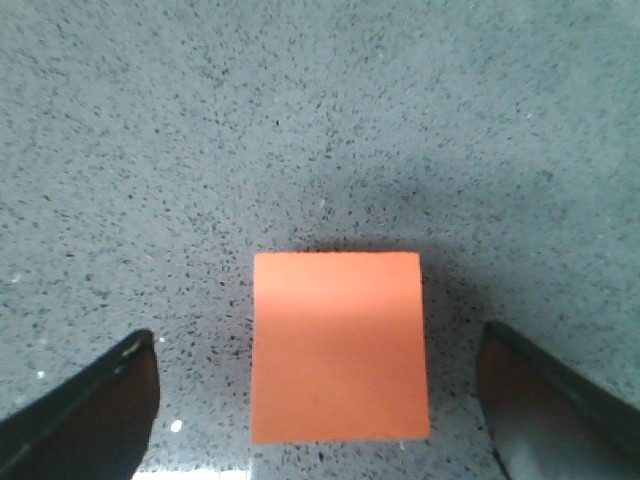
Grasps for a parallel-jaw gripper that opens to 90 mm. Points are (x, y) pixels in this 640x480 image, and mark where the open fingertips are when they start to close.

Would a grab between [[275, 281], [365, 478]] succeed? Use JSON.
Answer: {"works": false, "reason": "finger_hits_object"}

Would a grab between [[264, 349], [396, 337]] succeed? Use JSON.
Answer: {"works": false, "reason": "too_narrow"}

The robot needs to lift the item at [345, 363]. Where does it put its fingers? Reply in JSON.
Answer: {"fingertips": [[229, 344], [430, 342]]}

